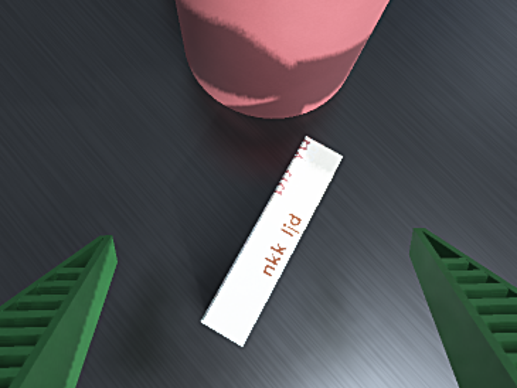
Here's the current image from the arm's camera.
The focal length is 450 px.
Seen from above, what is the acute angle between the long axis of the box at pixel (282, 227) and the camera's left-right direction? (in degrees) 61°
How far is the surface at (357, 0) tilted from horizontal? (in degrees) 90°
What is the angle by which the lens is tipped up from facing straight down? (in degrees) 13°
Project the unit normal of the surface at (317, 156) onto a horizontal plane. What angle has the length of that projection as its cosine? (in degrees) 90°
